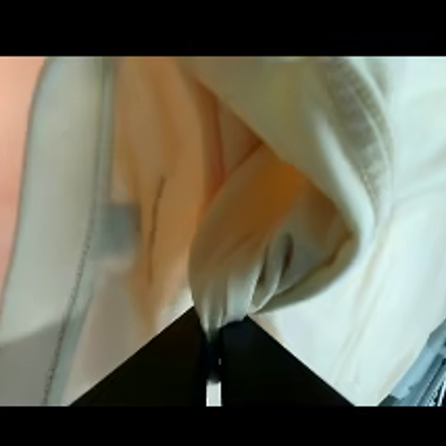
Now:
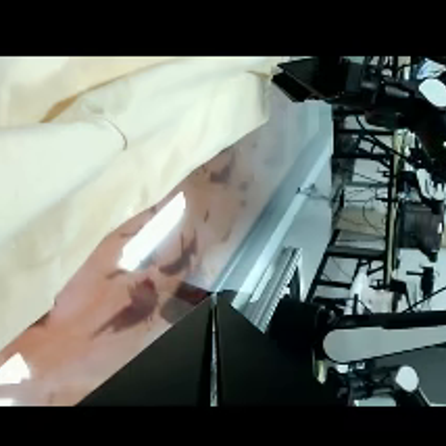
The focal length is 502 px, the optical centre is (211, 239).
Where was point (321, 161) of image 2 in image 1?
out of view
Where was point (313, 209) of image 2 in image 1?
out of view
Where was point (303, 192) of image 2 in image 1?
out of view
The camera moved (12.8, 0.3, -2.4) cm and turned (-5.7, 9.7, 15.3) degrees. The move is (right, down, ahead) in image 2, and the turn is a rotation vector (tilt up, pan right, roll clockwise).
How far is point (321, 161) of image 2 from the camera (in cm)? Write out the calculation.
Same point in image 1: out of view, so can't triangulate
Depth ≈ 112.5 cm
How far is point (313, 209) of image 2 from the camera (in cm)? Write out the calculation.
Same point in image 1: out of view, so can't triangulate
Depth ≈ 109.2 cm
